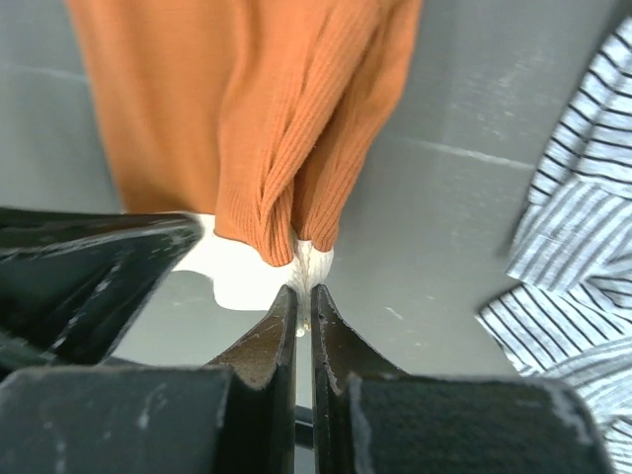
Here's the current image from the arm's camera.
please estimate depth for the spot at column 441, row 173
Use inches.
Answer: 6.6 inches
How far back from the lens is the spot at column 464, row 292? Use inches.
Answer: 7.6 inches
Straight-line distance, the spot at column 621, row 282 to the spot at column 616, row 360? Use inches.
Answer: 1.7 inches
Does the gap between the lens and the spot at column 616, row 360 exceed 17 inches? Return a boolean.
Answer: false
